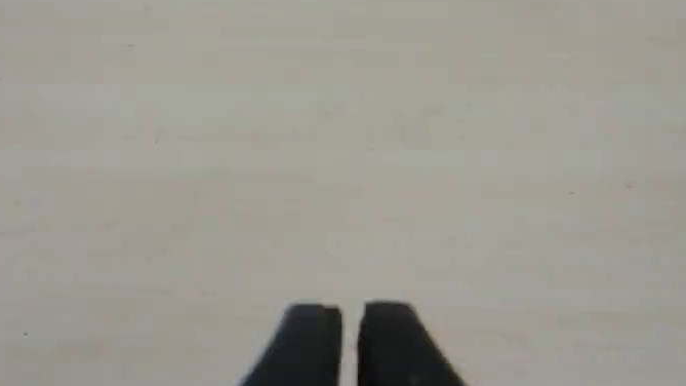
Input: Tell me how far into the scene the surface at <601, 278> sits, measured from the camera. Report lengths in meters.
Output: around 0.398 meters
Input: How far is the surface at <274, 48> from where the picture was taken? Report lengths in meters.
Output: around 0.541 meters
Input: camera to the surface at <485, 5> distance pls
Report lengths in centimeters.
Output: around 61.5 centimeters
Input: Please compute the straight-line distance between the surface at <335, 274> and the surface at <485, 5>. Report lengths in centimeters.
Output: around 29.6 centimeters
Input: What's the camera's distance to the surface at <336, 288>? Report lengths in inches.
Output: around 14.9 inches
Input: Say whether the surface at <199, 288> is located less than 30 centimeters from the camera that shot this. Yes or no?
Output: no
